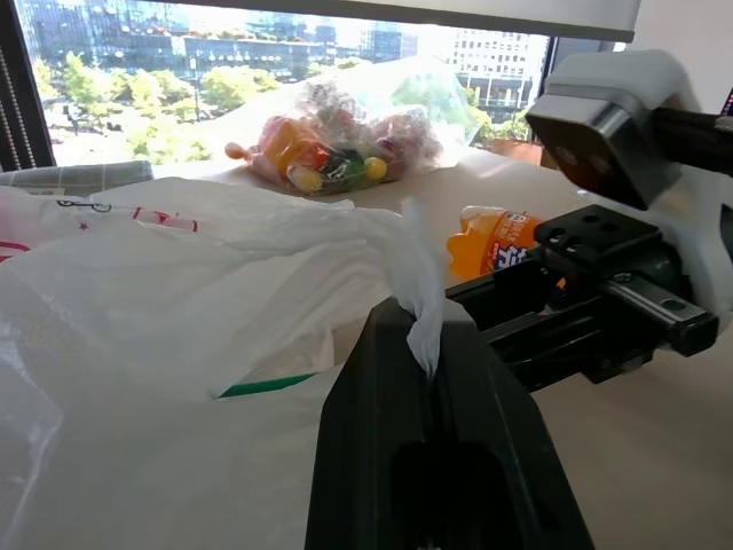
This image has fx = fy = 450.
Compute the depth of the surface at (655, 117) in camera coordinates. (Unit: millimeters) 121 mm.
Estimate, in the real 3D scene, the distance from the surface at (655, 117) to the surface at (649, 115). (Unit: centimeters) 0.2 cm.
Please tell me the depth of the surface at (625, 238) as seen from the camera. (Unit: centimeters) 14.6 cm.
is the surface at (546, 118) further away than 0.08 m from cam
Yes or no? Yes.
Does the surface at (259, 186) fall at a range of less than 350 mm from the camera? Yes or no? No.
